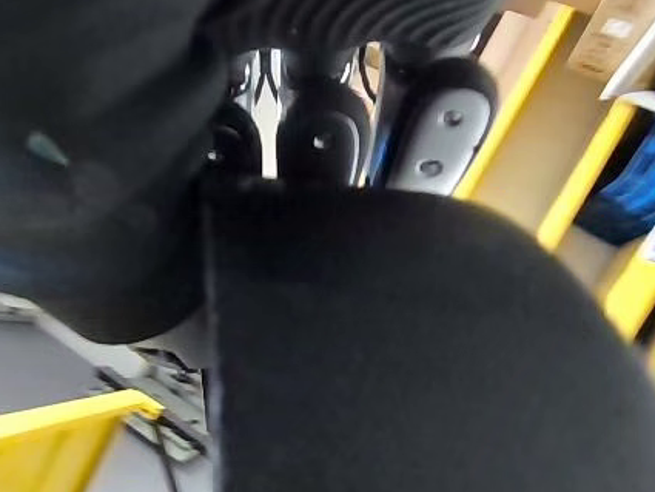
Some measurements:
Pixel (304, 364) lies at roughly 4.9 cm from the camera.
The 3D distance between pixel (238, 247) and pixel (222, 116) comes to 3.8 cm.
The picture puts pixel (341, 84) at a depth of 10.3 cm.
